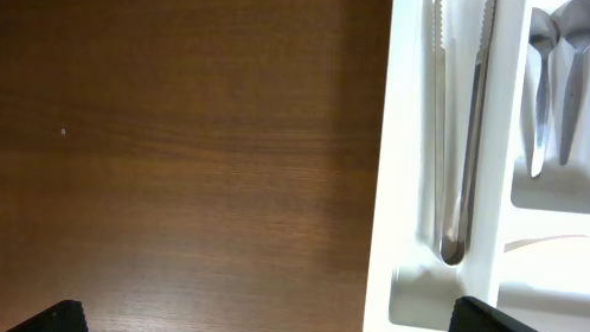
[INFO] sensor-to-point (461, 157) distance: 34.0 cm
[INFO] point (405, 272) distance from lens: 34.9 cm
[INFO] point (37, 21) observed depth: 40.1 cm
[INFO] point (276, 138) distance from viewpoint: 36.5 cm
[INFO] point (390, 211) camera range: 30.1 cm
[INFO] point (511, 13) or point (13, 153) farther away: Point (13, 153)
